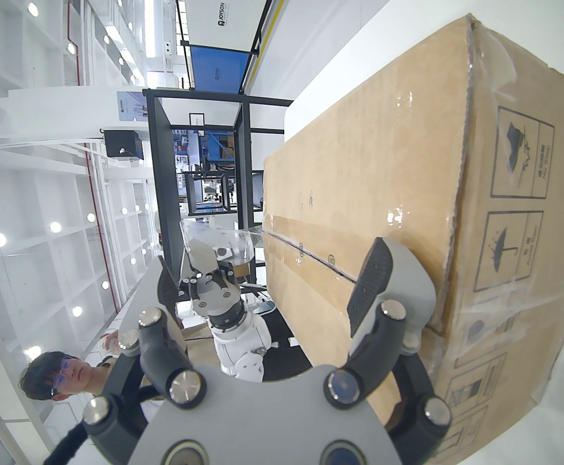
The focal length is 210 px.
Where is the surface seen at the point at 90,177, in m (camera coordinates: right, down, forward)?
(-3.713, -1.194, 4.087)

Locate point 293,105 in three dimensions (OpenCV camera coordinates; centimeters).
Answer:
(5.3, -39.7, 62.6)

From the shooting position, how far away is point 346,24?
1.26 metres

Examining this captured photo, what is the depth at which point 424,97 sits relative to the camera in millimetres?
81

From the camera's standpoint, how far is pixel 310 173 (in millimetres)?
190

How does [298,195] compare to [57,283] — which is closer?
[298,195]

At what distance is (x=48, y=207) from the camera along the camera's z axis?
10.654ft

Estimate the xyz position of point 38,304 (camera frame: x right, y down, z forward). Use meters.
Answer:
(-3.500, 0.979, 2.940)

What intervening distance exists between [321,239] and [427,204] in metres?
0.10

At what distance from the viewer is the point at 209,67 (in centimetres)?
304.4

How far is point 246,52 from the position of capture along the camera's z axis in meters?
2.81

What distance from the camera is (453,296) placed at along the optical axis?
85 mm

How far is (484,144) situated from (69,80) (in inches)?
204.36

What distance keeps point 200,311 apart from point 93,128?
381.9 centimetres

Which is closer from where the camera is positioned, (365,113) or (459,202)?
(459,202)

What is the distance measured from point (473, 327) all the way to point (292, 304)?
0.665 feet

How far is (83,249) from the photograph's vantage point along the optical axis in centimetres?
399.2

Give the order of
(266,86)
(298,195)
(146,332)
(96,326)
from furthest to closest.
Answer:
(96,326) → (266,86) → (298,195) → (146,332)

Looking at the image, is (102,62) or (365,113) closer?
(365,113)

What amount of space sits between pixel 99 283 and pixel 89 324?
0.79 m

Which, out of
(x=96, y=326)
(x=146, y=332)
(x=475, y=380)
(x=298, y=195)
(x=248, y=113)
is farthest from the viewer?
(x=96, y=326)

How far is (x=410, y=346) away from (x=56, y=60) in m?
5.21

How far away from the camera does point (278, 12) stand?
2240 millimetres
